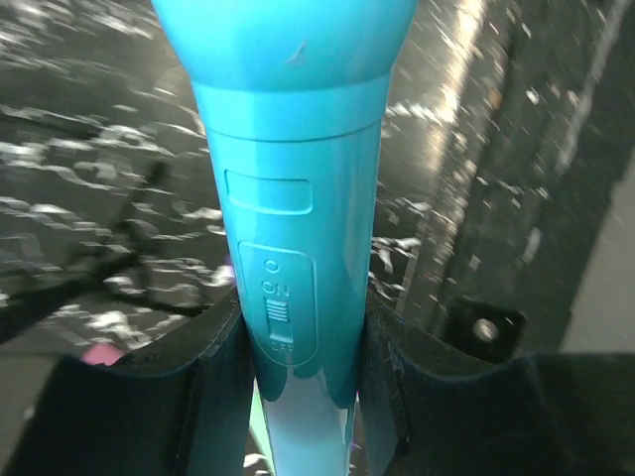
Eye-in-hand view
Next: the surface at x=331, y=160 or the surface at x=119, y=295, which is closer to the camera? The surface at x=331, y=160
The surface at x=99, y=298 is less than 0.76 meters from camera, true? Yes
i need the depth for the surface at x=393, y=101 0.333 meters
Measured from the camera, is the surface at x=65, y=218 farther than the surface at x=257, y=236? Yes
